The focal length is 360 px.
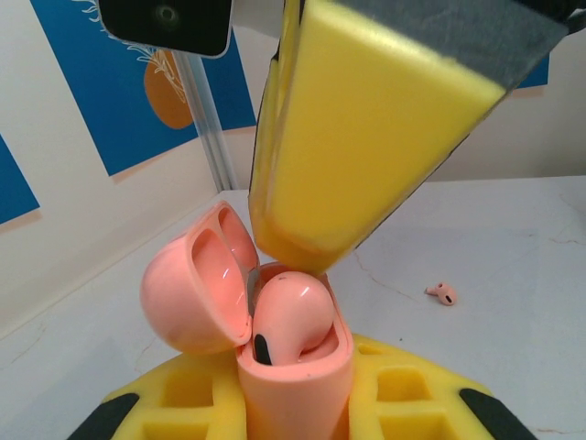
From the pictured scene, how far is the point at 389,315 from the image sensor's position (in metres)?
0.346

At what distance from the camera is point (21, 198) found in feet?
1.671

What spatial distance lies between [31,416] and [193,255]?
1.272ft

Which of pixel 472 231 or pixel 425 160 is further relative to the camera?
pixel 472 231

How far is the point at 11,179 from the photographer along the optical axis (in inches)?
19.66

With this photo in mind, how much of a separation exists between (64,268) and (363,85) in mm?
636

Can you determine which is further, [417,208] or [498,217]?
[417,208]

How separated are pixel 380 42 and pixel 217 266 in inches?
1.98

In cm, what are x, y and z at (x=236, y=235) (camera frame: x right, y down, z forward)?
(-1.5, 0.4, 9.4)

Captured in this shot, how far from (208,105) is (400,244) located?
1.826ft

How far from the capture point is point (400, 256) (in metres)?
0.434

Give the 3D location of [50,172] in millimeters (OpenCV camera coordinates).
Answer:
(-372, -69, 545)

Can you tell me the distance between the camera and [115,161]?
639 mm

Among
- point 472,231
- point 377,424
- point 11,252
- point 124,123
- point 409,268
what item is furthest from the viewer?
point 124,123

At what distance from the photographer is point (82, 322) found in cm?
45.6

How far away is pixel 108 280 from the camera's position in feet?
1.807

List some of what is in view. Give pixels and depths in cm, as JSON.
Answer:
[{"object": "pink charging case", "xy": [293, 385], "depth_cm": 5.5}]

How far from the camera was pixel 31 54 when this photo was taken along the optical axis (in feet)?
1.714
